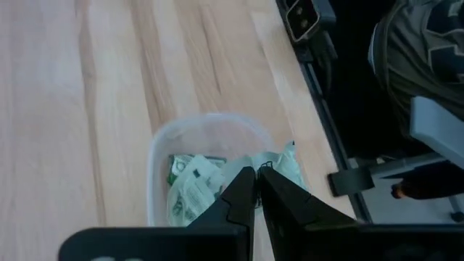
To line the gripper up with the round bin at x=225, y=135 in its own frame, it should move 1.9 centimeters to the left and 2.5 centimeters down.
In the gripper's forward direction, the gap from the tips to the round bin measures 11.7 centimeters.
